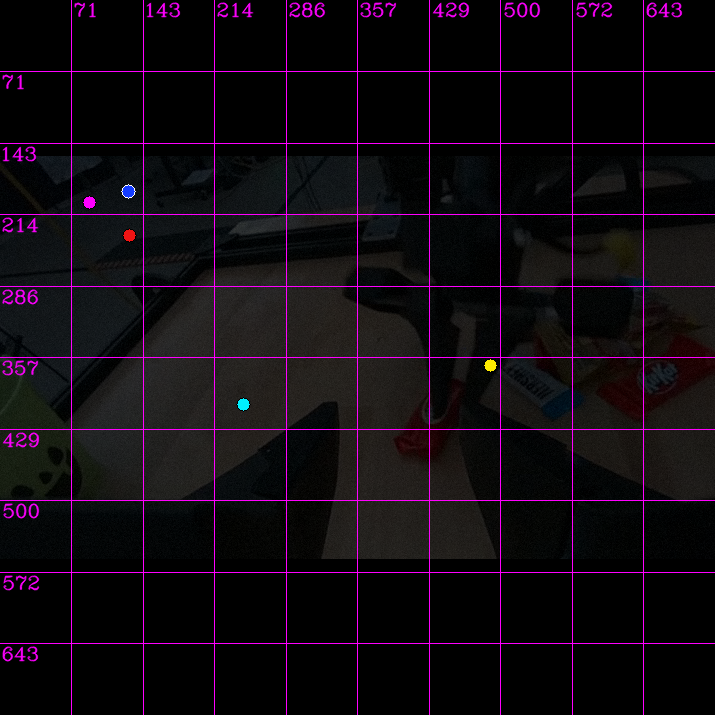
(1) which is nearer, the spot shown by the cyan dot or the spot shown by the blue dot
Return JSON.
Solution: {"result": "spot shown by the cyan dot"}
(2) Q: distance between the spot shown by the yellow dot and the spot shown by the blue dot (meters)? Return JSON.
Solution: {"result_m": 6.165}
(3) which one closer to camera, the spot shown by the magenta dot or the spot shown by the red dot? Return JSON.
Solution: {"result": "spot shown by the red dot"}
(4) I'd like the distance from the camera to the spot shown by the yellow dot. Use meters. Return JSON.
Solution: {"result_m": 0.252}
